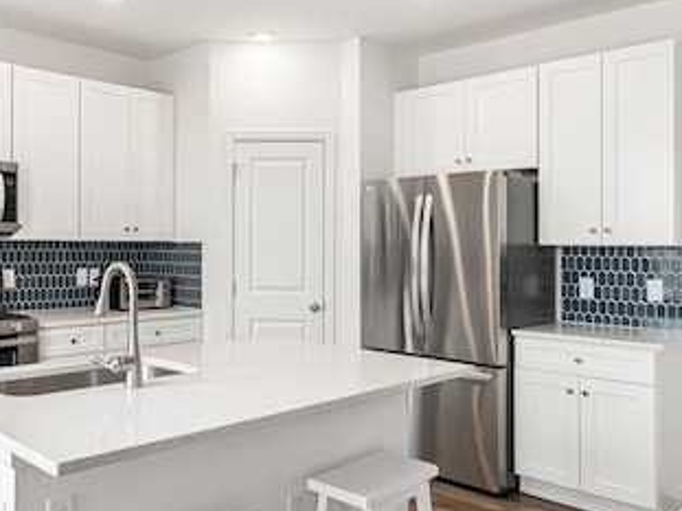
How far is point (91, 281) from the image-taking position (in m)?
4.67

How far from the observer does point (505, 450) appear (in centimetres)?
416

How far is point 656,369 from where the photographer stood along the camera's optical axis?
372 centimetres

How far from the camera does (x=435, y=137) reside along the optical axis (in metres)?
4.73

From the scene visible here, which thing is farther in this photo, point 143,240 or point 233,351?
point 143,240

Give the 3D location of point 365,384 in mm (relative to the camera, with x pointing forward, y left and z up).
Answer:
(2395, -68, -424)

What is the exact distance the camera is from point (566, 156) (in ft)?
13.8

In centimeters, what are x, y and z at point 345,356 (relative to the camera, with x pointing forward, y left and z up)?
(295, 0, -41)

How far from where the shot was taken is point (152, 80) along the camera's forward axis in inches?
197

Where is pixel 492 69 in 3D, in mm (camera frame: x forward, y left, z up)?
(4794, -955, 1217)

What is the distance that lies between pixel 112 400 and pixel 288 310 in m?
2.70

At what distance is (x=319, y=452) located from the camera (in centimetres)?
252

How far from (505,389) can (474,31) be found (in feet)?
7.14

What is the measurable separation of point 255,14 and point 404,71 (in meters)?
1.36

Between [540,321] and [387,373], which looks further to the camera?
[540,321]

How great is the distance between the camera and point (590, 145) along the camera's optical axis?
13.5 feet

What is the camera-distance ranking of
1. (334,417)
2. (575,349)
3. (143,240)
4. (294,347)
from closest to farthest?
(334,417) < (294,347) < (575,349) < (143,240)

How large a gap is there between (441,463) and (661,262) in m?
1.65

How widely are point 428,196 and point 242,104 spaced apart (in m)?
1.37

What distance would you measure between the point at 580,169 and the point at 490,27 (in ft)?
3.47

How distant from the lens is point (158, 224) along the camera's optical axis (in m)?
4.76

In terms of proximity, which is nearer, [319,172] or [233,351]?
[233,351]

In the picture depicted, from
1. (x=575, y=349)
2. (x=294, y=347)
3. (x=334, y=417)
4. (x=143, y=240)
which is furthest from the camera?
(x=143, y=240)
